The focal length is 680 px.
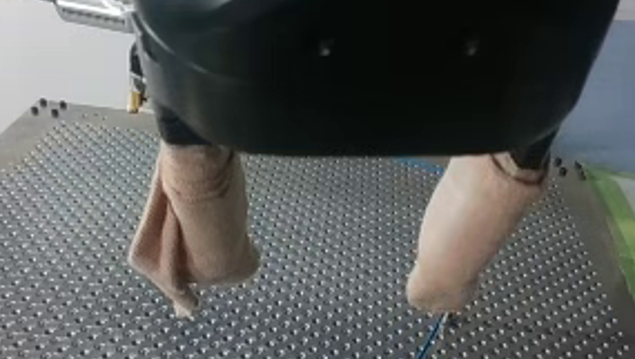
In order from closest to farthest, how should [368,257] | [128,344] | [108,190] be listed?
[128,344] → [368,257] → [108,190]

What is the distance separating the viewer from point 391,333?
2.128 feet

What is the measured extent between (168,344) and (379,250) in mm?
272

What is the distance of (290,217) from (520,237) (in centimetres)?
27.7

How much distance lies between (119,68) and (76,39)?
10.2 cm

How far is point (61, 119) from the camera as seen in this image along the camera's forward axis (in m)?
0.982

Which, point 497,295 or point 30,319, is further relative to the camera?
point 497,295

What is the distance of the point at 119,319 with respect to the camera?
0.630 meters

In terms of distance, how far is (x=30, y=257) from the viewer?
69.9 cm

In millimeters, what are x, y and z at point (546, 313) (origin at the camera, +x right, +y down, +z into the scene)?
(236, 138, 698)

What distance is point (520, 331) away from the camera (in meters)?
0.668

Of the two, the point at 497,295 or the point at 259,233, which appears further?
the point at 259,233

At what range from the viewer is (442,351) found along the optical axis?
635mm

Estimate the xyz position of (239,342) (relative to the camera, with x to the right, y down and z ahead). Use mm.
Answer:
(-72, 151, 618)

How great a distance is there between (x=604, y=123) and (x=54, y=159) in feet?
2.801

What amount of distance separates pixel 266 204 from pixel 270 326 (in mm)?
225

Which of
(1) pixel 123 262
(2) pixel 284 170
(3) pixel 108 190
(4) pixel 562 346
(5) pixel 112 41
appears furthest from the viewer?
(5) pixel 112 41

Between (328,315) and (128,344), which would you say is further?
(328,315)

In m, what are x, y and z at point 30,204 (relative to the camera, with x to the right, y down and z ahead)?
(-0.337, 0.029, 0.788)

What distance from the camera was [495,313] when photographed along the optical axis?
0.691 metres

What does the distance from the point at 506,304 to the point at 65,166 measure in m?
0.567

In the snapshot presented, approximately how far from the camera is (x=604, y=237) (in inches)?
32.95

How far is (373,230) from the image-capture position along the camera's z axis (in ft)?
2.640
